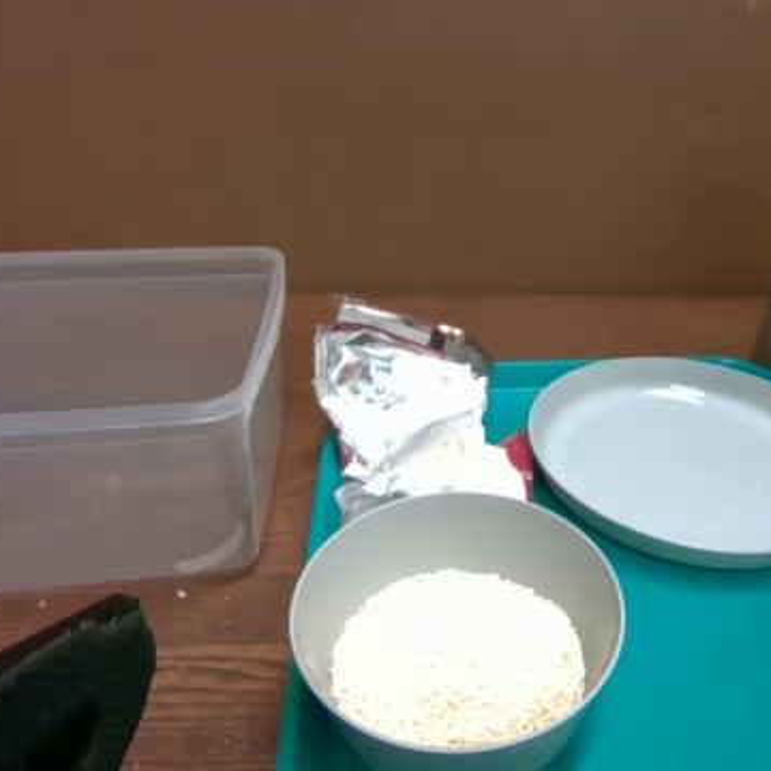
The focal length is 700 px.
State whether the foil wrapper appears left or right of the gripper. Left.
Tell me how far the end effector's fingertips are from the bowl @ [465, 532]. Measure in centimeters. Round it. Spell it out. Twenty-one centimetres.
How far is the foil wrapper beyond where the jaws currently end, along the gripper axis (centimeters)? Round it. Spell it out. Twenty-eight centimetres.
